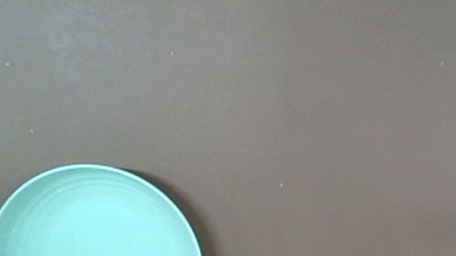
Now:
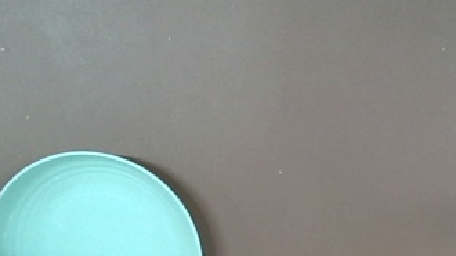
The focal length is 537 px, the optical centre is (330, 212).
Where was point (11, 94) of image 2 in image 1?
[15, 108]
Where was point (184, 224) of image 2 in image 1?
[186, 237]
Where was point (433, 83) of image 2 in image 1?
[432, 97]
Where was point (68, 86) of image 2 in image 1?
[72, 100]
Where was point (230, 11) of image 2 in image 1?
[232, 27]
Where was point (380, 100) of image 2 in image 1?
[380, 114]
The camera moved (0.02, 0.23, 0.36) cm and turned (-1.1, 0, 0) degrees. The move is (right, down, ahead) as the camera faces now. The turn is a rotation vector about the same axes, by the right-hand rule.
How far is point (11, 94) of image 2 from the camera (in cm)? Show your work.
Same point in image 1: (15, 108)
Lens distortion: small
Corrected for the turn = (15, 108) rotated by (1.1, 0, 0) degrees = (14, 97)
Shift in x = 14 - 11 = 3 px, too small to triangulate
Estimated depth ~ 47.5 cm
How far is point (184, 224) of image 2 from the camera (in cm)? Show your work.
Same point in image 1: (186, 237)
Lens distortion: small
Corrected for the turn = (186, 237) rotated by (1.1, 0, 0) degrees = (186, 227)
Shift in y = 227 - 224 = 3 px, too small to triangulate
Estimated depth ~ 48.2 cm
